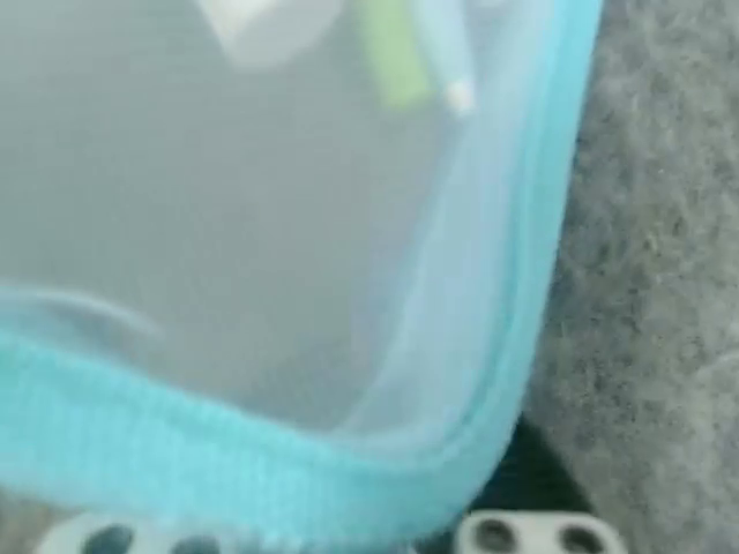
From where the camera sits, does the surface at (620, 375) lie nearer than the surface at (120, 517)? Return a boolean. false
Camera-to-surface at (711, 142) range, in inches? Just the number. 5.8
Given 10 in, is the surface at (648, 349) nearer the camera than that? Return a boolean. true
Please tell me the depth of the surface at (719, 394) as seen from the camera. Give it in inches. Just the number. 5.7
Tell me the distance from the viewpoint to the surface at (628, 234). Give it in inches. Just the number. 5.6
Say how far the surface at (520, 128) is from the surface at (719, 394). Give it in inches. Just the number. 3.6
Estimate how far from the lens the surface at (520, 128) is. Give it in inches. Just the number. 5.5
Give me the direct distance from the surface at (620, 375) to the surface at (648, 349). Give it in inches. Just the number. 0.4
